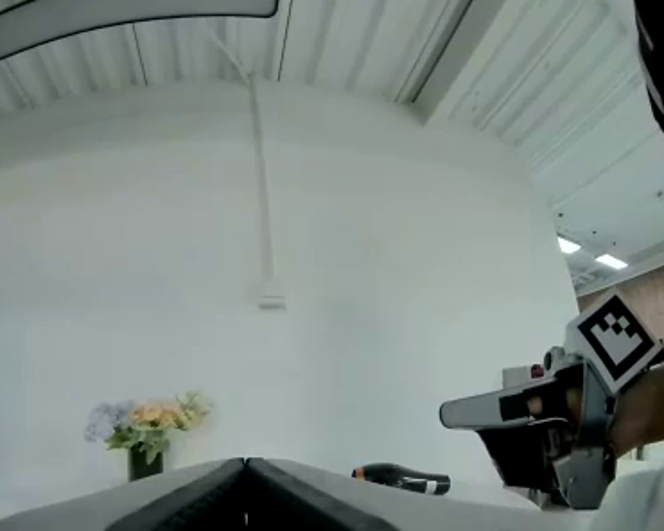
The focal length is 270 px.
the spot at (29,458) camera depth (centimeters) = 36.2
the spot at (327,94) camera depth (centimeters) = 159.5
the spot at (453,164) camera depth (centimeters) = 166.0
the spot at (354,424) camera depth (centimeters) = 82.6
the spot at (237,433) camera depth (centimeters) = 68.1
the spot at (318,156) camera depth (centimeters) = 129.9
